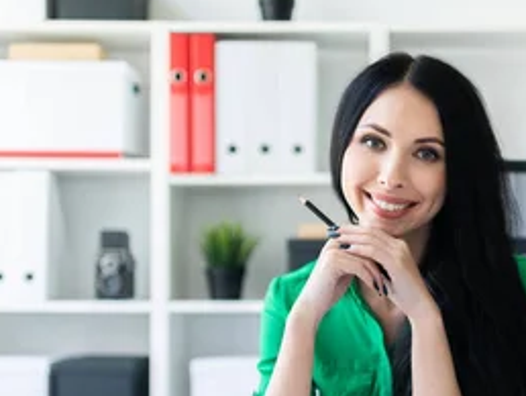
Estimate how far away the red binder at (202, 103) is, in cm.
311.5
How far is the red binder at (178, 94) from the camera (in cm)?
311.9
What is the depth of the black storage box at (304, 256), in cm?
312.3
